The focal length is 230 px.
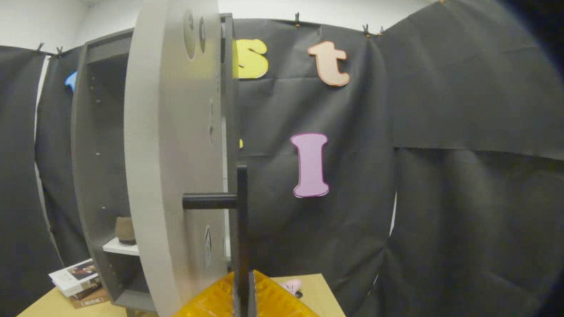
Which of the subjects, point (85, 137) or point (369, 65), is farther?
point (369, 65)

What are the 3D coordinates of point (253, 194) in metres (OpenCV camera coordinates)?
(-0.120, 0.175, 0.951)

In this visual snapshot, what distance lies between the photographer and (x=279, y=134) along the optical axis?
0.963 metres

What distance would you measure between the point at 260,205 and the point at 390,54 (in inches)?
42.12

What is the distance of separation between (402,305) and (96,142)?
1406mm

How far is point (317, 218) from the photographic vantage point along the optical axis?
3.252 ft

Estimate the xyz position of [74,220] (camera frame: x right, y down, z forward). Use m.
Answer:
(-0.948, 0.302, 0.698)

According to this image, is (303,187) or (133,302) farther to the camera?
(303,187)

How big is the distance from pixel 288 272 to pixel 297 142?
700 mm

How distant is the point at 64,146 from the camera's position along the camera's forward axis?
0.689 meters

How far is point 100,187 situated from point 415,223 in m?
1.180

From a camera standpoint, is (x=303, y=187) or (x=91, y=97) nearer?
(x=91, y=97)

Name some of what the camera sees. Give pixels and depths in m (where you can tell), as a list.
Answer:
- door handle [241, 230]
- short dark stub [209, 200]
- pale shelf [121, 247]: 0.431 m

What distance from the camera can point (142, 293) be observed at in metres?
0.478

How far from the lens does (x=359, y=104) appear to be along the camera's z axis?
1.005 m

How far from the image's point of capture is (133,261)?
553 mm

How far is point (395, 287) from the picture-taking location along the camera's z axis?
0.870m

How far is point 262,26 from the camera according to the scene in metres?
0.957
